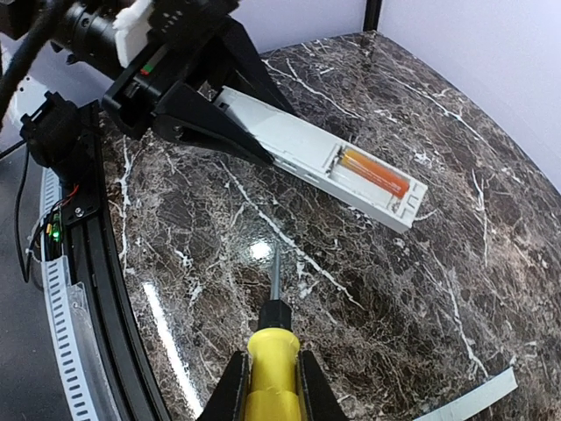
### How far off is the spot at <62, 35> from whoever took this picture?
It's about 0.139 meters away.

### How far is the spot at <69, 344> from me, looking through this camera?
Approximately 0.289 meters.

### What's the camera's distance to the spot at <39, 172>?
Roughly 0.442 meters from the viewpoint.

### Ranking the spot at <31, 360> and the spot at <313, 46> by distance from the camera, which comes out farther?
The spot at <313, 46> is the more distant one.

